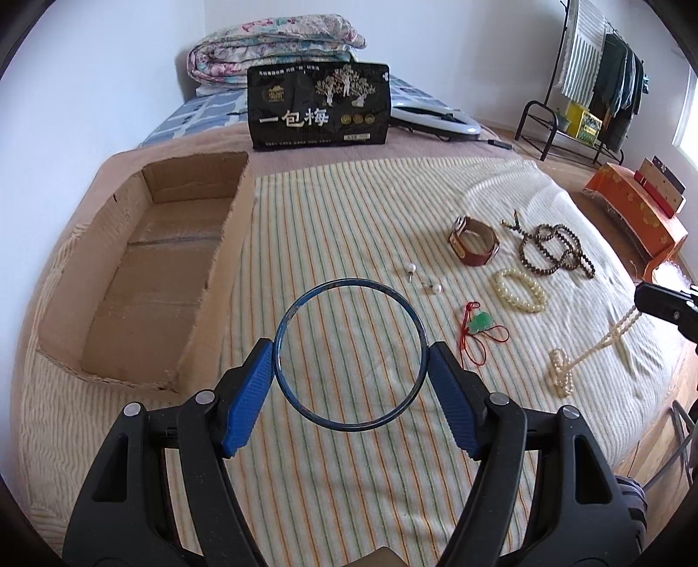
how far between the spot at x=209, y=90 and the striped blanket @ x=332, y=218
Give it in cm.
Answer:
104.0 cm
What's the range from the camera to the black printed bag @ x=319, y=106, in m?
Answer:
0.371 m
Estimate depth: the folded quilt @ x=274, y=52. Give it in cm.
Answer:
77.8 cm
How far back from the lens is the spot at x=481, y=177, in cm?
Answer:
37.7 cm
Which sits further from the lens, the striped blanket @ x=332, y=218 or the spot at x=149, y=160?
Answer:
The spot at x=149, y=160
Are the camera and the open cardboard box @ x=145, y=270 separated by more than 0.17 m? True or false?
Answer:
True
